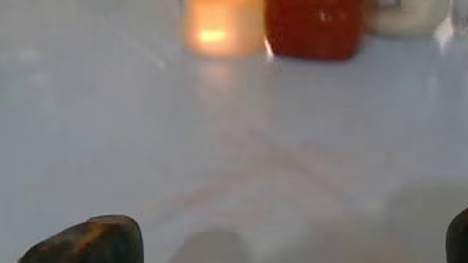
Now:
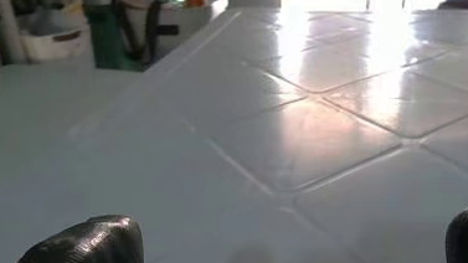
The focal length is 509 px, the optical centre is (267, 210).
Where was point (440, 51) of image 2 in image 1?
out of view
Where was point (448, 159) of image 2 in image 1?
[102, 20]
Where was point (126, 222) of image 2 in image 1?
on the gripper
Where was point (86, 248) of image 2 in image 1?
on the gripper
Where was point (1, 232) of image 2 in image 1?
out of view
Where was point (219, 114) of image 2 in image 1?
out of view
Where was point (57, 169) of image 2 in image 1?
out of view
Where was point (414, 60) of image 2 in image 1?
out of view
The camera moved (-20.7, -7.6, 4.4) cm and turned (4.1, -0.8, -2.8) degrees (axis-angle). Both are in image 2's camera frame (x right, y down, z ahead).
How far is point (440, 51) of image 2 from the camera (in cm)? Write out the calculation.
Match in image 1: out of view, so can't triangulate
Depth: about 52.3 cm
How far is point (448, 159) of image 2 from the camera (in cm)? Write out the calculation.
Match in image 1: (102, 20)
Lens distortion: small
Without the rotation = (102, 20) rotated by (-4.1, 0.8, 2.8) degrees = (122, 54)
Parallax in x = 122 - 448 = -326 px
Pixels from centre = 122 - 267 = -145 px
Depth = (focal length * move right - pixels from centre * move ahead) / parallax = (509 * (-20.7) - (-145) * 4.4) / (-326) = (-10536.3 - (-638)) / (-326) = -9898.3 / (-326) = 30.4 cm
